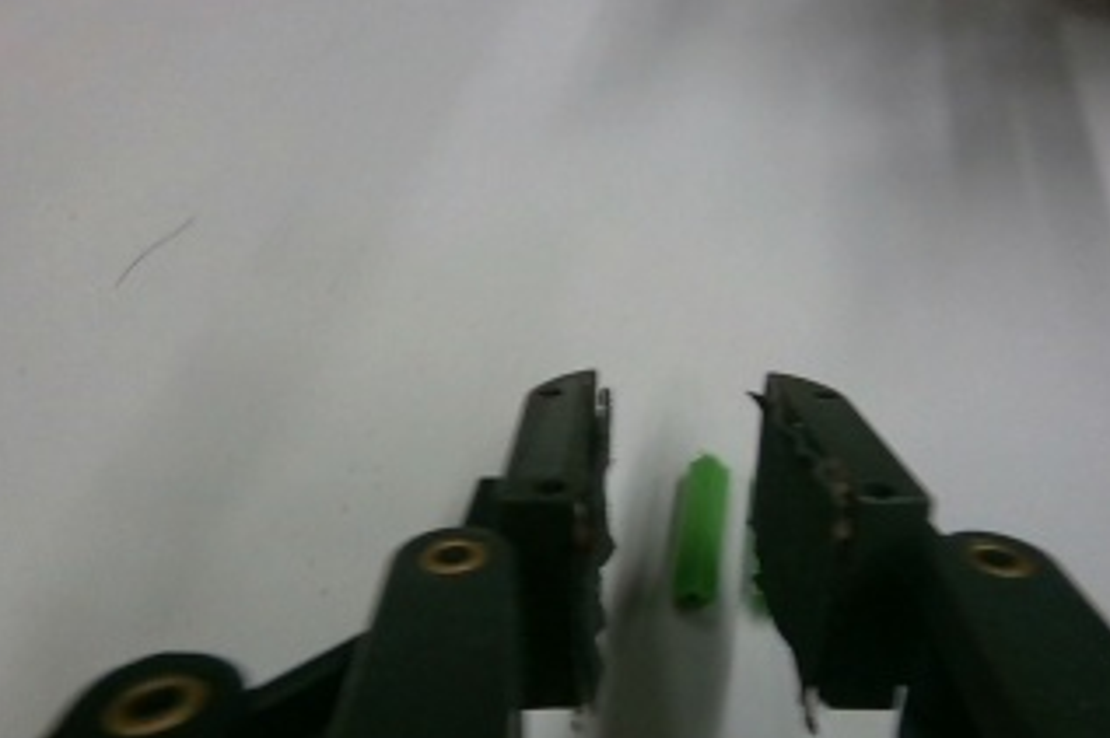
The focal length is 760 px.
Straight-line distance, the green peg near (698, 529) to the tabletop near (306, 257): 9.3 cm.
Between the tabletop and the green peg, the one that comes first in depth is the green peg.
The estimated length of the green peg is 2.6 cm.
